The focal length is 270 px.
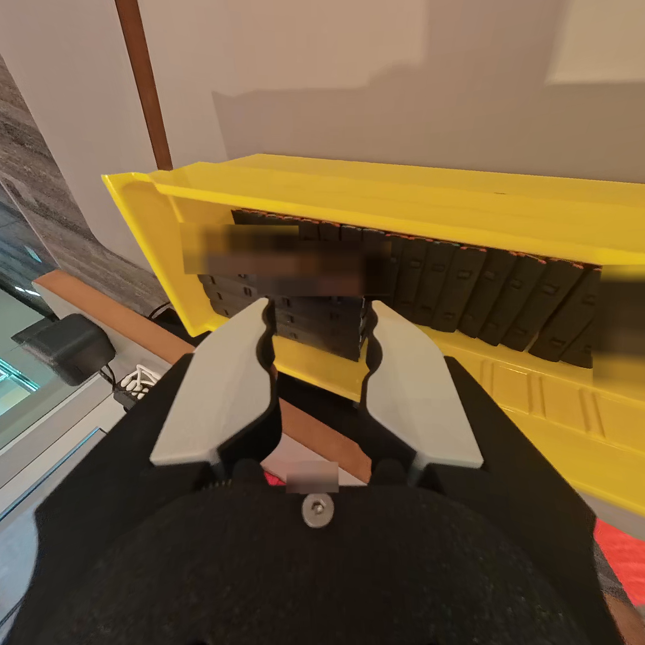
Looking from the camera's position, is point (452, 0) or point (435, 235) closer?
point (435, 235)

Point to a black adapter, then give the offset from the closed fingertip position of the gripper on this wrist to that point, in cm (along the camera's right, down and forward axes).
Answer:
(70, 345), offset (-28.5, 3.6, 16.3)

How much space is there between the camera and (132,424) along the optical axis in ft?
0.220

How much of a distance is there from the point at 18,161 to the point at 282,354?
2.482 meters

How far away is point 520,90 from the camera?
0.393ft

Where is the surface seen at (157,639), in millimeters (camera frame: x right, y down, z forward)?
(-22, 42, 36)

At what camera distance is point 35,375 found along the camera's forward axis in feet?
10.756

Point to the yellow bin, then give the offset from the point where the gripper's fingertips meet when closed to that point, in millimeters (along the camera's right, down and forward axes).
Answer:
(349,188), offset (12, -45, -34)

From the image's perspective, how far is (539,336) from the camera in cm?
14.5

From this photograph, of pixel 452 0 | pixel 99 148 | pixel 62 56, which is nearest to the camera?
pixel 452 0

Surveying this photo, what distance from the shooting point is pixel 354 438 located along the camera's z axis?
11.98 inches

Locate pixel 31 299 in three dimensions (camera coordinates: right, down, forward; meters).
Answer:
(-3.960, -0.317, 3.677)

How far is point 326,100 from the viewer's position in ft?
0.506

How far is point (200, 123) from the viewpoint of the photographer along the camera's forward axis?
0.197 metres

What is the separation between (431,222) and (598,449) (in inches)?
5.40

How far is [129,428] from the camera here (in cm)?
6.6

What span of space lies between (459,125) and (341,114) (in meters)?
0.065

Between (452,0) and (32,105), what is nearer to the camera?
(452,0)

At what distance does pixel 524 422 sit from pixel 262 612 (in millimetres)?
146
